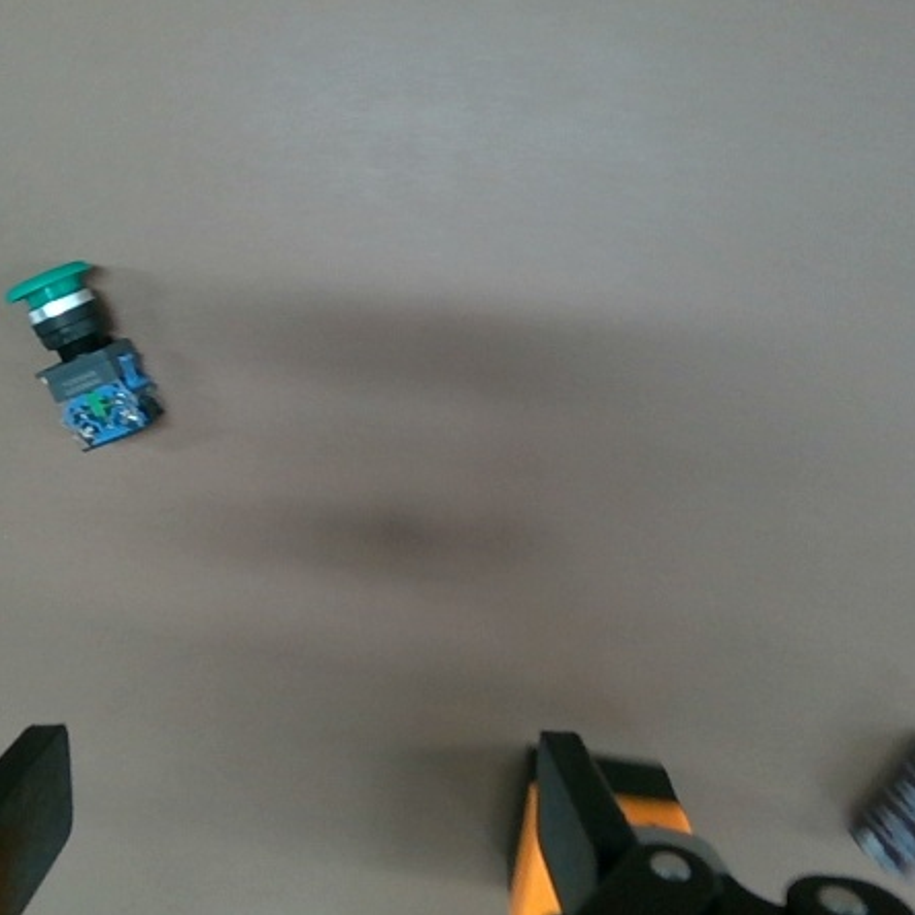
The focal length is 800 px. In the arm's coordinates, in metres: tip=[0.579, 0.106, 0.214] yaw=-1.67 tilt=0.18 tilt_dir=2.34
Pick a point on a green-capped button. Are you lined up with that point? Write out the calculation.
Green-capped button: pixel (79, 361)
Where the gripper would land: (391, 470)
Offset right in the image ≈ -0.132 m
Offset up in the image ≈ 0.054 m
Image right, in the arm's axes = (cos(yaw), sin(yaw)) = (cos(-1.67), sin(-1.67)) = (-0.099, -0.995)
Image up, in the arm's axes = (-sin(yaw), cos(yaw)) = (0.995, -0.099)
Move = offset right × image right + offset up × image up = -0.132 × (-0.099, -0.995) + 0.054 × (0.995, -0.099) = (0.067, 0.126) m
Target = tip + move = (0.579, 0.106) + (0.067, 0.126) = (0.646, 0.232) m
Length of the move = √(0.067² + 0.126²) = 0.143 m
Lined up (within 0.02 m)? 0.143 ≥ 0.02, so no
